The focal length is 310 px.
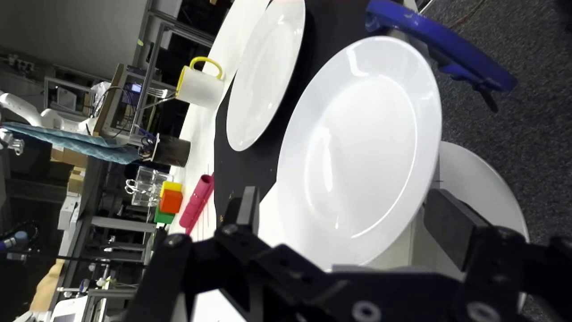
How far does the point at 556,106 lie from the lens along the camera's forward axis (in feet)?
2.510

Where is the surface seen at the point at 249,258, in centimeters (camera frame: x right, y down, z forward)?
(-1.0, 3.1, 9.6)

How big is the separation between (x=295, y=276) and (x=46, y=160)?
250.60 inches

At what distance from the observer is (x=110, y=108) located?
2.443m

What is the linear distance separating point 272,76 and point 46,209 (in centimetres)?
575.8

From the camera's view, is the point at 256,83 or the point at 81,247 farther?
the point at 81,247

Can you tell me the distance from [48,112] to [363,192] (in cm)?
278.5

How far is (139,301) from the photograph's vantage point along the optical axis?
0.080m

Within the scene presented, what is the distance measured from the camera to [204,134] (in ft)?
2.634

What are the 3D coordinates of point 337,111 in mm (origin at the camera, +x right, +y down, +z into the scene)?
(53, -47, 291)

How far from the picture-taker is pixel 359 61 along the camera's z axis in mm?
260

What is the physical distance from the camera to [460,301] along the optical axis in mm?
73

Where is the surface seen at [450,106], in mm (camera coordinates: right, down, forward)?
(567, -181, 1027)

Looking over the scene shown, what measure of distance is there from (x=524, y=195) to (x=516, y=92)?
28.9 centimetres

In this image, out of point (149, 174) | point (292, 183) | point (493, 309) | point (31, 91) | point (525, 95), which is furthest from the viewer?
point (31, 91)

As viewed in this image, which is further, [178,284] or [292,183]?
[292,183]

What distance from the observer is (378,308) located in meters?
0.071

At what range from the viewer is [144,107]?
6.066 feet

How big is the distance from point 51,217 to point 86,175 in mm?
2837

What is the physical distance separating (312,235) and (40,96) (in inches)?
207.12

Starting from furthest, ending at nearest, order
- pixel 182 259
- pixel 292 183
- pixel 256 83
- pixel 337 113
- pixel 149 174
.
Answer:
pixel 149 174, pixel 256 83, pixel 292 183, pixel 337 113, pixel 182 259

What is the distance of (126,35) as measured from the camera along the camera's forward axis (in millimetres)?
4098

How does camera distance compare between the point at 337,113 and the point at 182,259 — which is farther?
the point at 337,113
